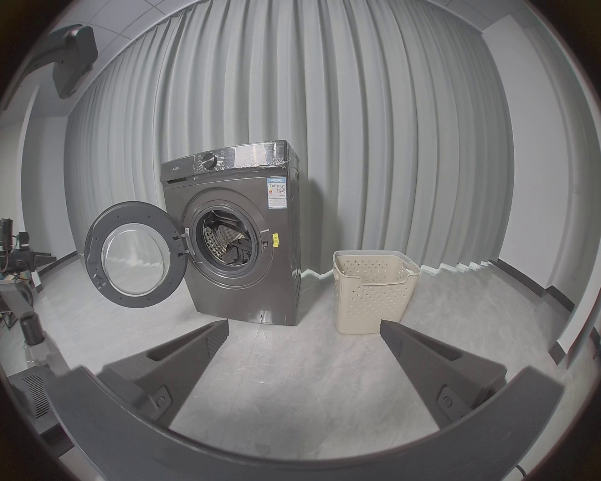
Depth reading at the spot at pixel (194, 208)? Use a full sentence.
From the lens, the spot at pixel (194, 208) is about 61.8 cm away.
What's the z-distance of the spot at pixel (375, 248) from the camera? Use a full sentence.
In this image, the depth of the spot at pixel (375, 248) is roughly 117.2 cm.
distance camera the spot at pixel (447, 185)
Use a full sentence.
As far as I can tell, the spot at pixel (447, 185) is 94.9 cm from the camera.
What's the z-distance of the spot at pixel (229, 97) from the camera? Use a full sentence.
From the lens, the spot at pixel (229, 97) is about 85.5 cm away.
